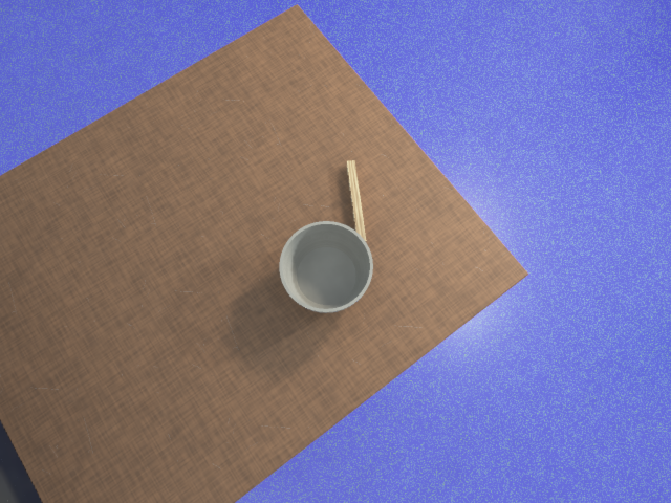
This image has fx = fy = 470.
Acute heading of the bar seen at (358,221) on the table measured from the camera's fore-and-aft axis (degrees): 9
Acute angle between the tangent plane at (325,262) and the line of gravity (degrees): 90
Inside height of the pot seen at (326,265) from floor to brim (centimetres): 6
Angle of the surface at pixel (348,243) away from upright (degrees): 16
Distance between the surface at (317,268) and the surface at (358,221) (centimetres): 9
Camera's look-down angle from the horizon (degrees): 74
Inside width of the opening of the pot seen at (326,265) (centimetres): 12
